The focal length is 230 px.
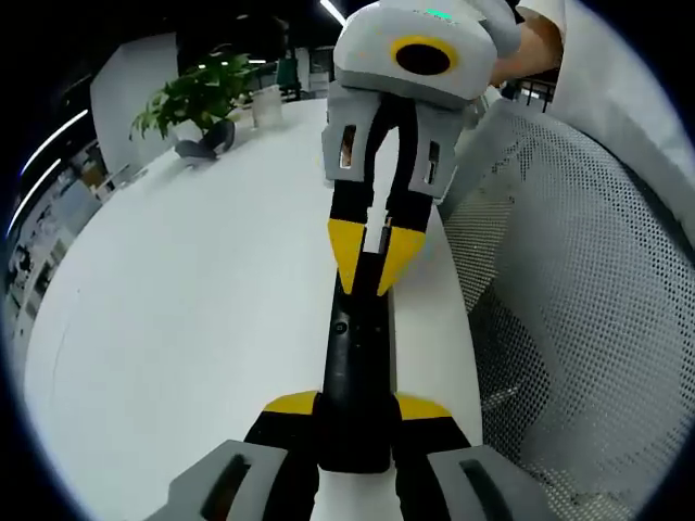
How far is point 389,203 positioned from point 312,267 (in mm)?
92

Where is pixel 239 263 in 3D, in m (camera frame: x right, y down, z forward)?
(-0.115, -0.016, 0.198)

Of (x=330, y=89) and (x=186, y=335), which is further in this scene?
(x=186, y=335)

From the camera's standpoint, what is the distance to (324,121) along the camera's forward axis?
0.575 metres

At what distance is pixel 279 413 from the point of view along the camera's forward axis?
0.076 metres

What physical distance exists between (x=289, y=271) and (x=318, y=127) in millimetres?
523

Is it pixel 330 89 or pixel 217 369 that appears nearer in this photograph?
pixel 330 89

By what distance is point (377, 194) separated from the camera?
0.268 metres

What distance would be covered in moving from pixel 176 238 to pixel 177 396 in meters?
0.212

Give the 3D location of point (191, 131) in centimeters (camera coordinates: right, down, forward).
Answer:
(-44.0, -39.0, 38.4)

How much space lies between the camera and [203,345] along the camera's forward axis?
0.145 metres

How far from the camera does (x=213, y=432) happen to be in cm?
10.4

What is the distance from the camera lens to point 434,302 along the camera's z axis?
170 mm

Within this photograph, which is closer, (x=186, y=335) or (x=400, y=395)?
(x=400, y=395)

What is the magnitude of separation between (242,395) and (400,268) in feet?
0.439

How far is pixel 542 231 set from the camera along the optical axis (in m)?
0.158

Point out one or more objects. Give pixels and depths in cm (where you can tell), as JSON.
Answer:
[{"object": "white table", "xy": [196, 327], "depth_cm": 15.4}, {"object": "leafy potted plant", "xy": [200, 103]}, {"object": "grey mesh-backed chair", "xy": [586, 327]}]

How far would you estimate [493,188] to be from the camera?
0.212m
